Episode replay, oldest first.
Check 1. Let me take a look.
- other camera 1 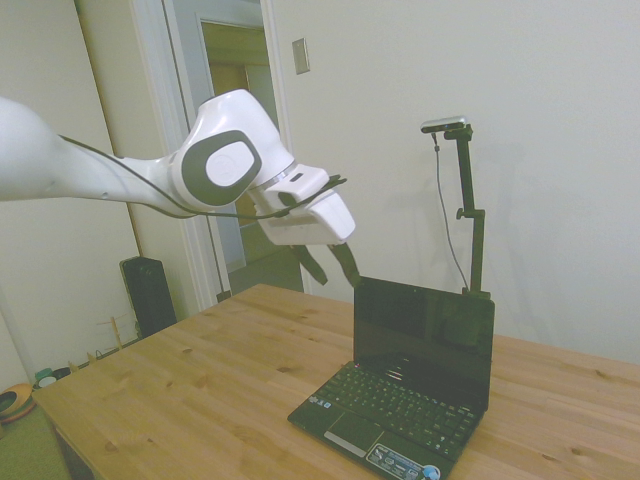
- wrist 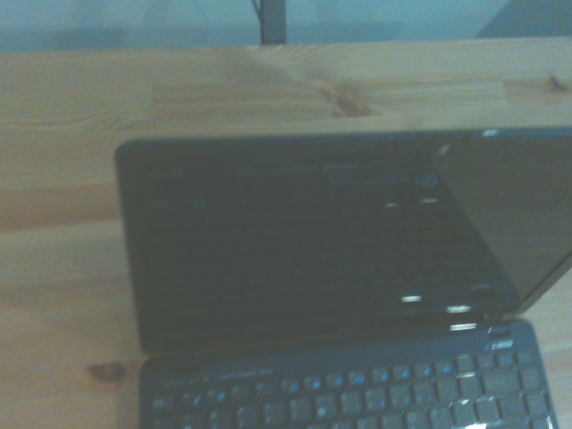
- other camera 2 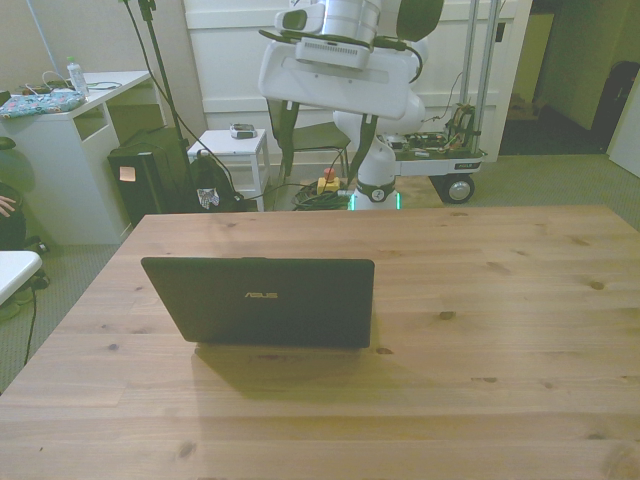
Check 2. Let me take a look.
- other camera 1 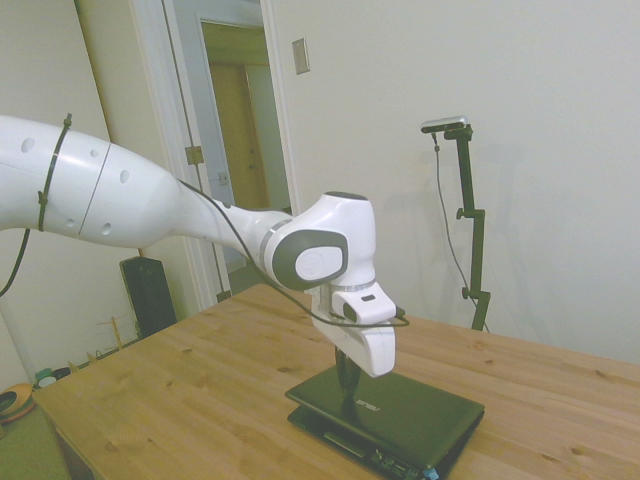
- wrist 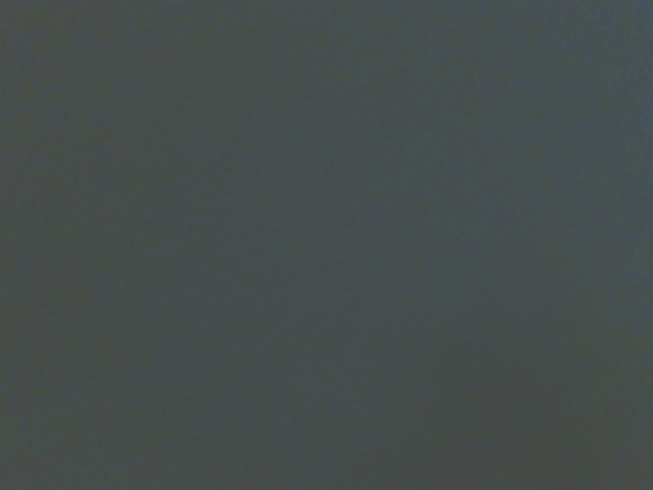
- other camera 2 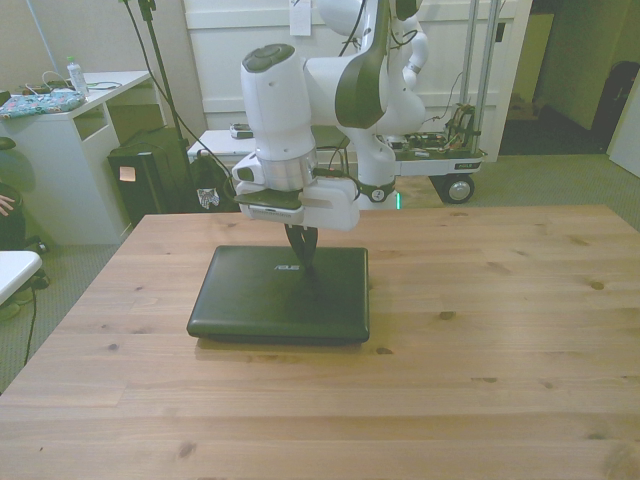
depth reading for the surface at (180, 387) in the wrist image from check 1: 14.3 inches
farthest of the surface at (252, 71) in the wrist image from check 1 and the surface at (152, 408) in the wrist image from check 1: the surface at (252, 71) in the wrist image from check 1
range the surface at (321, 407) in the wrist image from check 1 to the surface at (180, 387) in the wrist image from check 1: 3.8 inches
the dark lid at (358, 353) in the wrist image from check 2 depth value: 7.6 inches
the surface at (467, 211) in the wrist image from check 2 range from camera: 7.6 inches
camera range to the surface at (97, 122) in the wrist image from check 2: 7.7 inches
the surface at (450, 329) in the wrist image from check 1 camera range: 16.1 inches
